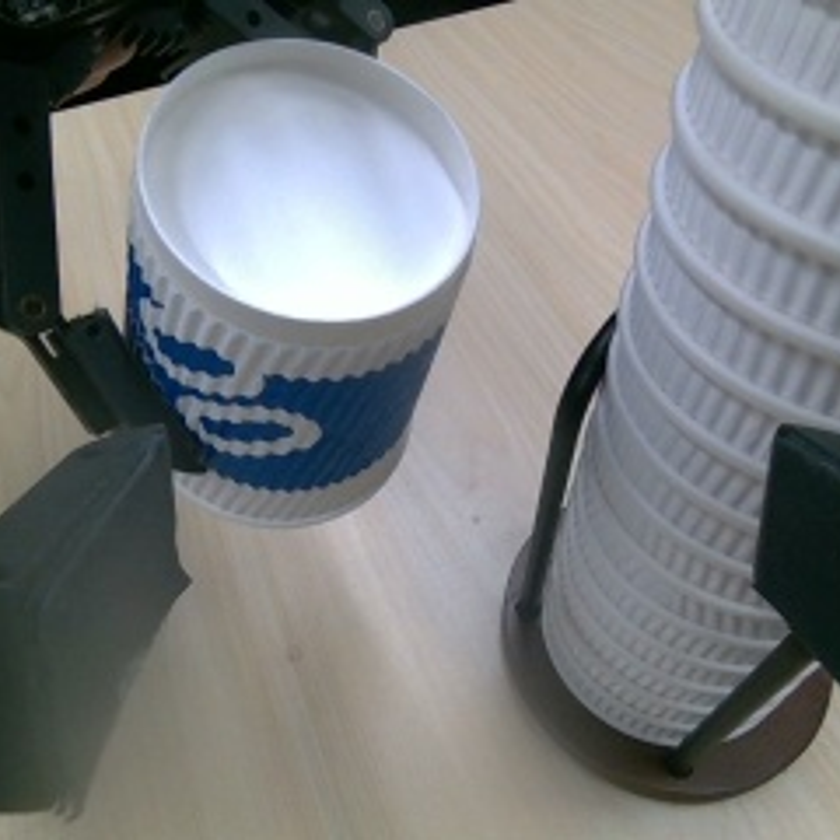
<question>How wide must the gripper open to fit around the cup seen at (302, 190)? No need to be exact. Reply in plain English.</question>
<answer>It's about 6cm across.</answer>
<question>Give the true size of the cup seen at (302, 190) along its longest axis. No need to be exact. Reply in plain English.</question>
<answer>My estimate is 10cm.</answer>
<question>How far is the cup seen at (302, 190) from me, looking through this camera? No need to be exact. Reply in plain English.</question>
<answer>Around 13cm.</answer>
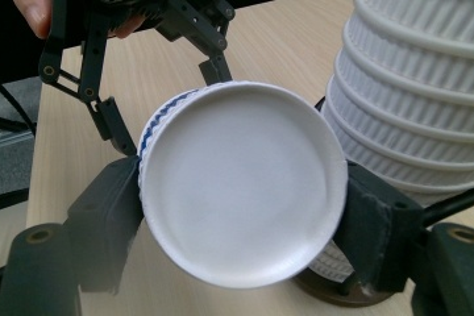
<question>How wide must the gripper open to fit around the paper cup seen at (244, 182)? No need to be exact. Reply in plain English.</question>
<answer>It's about 6cm across.</answer>
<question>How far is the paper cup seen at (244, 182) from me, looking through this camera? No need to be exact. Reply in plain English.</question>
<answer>Around 8cm.</answer>
